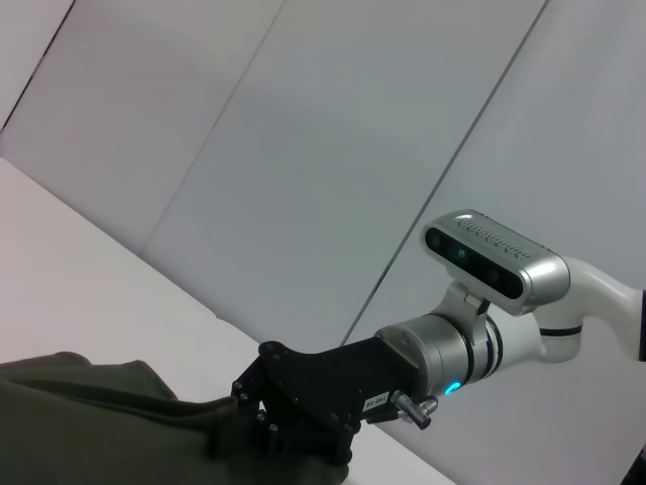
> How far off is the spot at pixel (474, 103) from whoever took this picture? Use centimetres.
I'd say 89 cm.
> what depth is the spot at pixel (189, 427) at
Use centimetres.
The camera is 42 cm from the spot at pixel (189, 427).
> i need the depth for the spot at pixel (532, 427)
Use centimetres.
The spot at pixel (532, 427) sits about 82 cm away.
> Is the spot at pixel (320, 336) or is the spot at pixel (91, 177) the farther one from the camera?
Farther: the spot at pixel (91, 177)
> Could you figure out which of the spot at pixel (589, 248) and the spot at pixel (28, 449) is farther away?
The spot at pixel (589, 248) is farther.
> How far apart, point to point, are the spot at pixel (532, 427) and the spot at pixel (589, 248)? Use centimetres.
The distance is about 25 cm.
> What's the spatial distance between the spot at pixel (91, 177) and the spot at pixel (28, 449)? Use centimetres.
They're about 83 cm apart.
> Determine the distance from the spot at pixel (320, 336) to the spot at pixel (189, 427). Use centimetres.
Approximately 52 cm.
